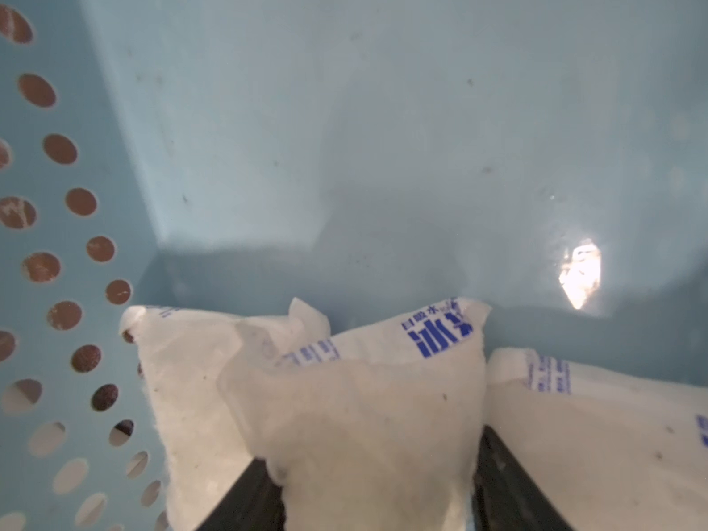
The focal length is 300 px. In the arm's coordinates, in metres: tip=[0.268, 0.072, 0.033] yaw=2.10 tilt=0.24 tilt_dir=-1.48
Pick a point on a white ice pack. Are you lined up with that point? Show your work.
White ice pack: pixel (636, 431)
Where the gripper would land: (398, 376)
Offset right in the image ≈ 0.071 m
Offset up in the image ≈ 0.012 m, ignoring height (the point only appears below the landing spot because of the viewpoint)
Image right, in the arm's axes = (cos(yaw), sin(yaw)) = (cos(2.10), sin(2.10)) = (-0.505, 0.863)
Image up, in the arm's axes = (-sin(yaw), cos(yaw)) = (-0.863, -0.505)
Move = offset right × image right + offset up × image up = 0.071 × (-0.505, 0.863) + 0.012 × (-0.863, -0.505) = (-0.046, 0.055) m
Goal = tip + move = (0.268, 0.072) + (-0.046, 0.055) = (0.222, 0.127) m
Distance to move = √((-0.046)² + 0.055²) = 0.072 m
Lined up (within 0.02 m)? 0.072 ≥ 0.02, so no
